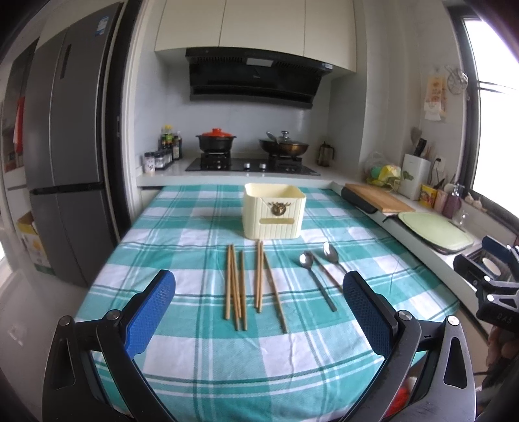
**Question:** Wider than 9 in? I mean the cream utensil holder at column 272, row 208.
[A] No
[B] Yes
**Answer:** A

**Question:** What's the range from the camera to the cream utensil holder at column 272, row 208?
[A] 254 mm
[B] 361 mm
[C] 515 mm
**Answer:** C

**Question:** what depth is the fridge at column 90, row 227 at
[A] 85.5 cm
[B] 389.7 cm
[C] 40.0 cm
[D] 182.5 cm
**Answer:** A

